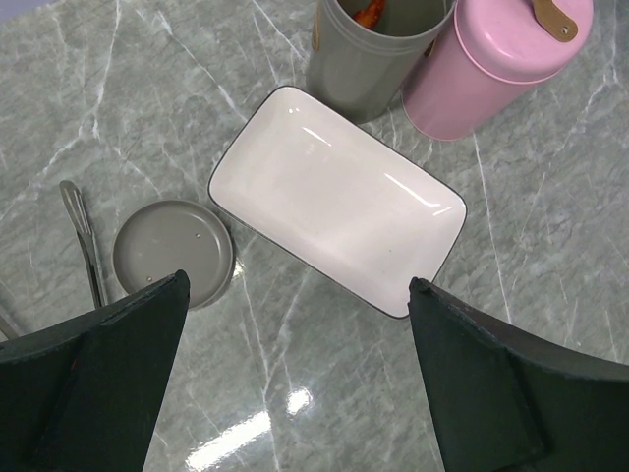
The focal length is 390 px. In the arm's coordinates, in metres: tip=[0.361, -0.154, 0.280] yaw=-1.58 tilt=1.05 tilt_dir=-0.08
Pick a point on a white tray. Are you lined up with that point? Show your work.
White tray: pixel (302, 176)
Going straight down, the gripper lands at: (276, 295)
Offset right in the picture ≈ 0.023 m
Offset up in the picture ≈ 0.127 m
Picture right, in the arm's axes = (cos(yaw), sin(yaw)) = (cos(-1.58), sin(-1.58)) = (-0.009, -1.000)
Picture up, in the arm's axes = (-sin(yaw), cos(yaw)) = (1.000, -0.009)
Move = offset right * picture right + offset up * picture up = 0.023 * (-0.009, -1.000) + 0.127 * (1.000, -0.009) = (0.127, -0.024) m
Target = tip + move = (0.361, -0.154) + (0.127, -0.024) = (0.488, -0.178) m
Distance to move = sqrt(0.127^2 + (-0.024)^2) = 0.129 m
Lined up (within 0.02 m)? 0.129 >= 0.02, so no
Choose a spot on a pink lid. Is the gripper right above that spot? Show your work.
Pink lid: pixel (501, 33)
Going straight down, the gripper lands at: (276, 295)
Offset right in the picture ≈ 0.164 m
Offset up in the picture ≈ 0.203 m
Picture right, in the arm's axes = (cos(yaw), sin(yaw)) = (cos(-1.58), sin(-1.58)) = (-0.009, -1.000)
Picture up, in the arm's axes = (-sin(yaw), cos(yaw)) = (1.000, -0.009)
Move = offset right * picture right + offset up * picture up = 0.164 * (-0.009, -1.000) + 0.203 * (1.000, -0.009) = (0.202, -0.166) m
Target = tip + move = (0.361, -0.154) + (0.202, -0.166) = (0.563, -0.320) m
Distance to move = sqrt(0.202^2 + (-0.166)^2) = 0.261 m
Lined up (within 0.02 m)? 0.261 >= 0.02, so no
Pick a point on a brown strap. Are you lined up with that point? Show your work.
Brown strap: pixel (553, 20)
Going straight down, the gripper lands at: (276, 295)
Offset right in the picture ≈ 0.205 m
Offset up in the picture ≈ 0.214 m
Picture right, in the arm's axes = (cos(yaw), sin(yaw)) = (cos(-1.58), sin(-1.58)) = (-0.009, -1.000)
Picture up, in the arm's axes = (-sin(yaw), cos(yaw)) = (1.000, -0.009)
Move = offset right * picture right + offset up * picture up = 0.205 * (-0.009, -1.000) + 0.214 * (1.000, -0.009) = (0.212, -0.207) m
Target = tip + move = (0.361, -0.154) + (0.212, -0.207) = (0.573, -0.361) m
Distance to move = sqrt(0.212^2 + (-0.207)^2) = 0.296 m
Lined up (within 0.02 m)? 0.296 >= 0.02, so no
